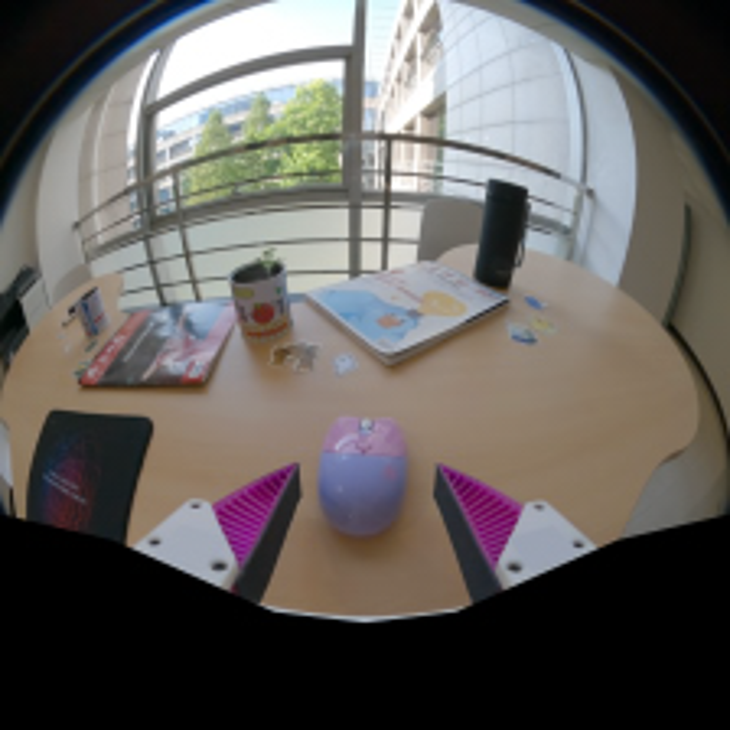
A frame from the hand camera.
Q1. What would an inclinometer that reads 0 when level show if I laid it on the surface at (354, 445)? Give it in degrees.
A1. 10

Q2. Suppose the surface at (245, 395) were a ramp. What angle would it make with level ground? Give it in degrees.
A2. 0

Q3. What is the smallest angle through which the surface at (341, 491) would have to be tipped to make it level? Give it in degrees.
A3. 30

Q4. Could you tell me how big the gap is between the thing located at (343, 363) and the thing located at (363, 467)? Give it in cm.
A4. 10

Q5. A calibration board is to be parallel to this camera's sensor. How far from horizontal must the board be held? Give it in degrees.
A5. 49

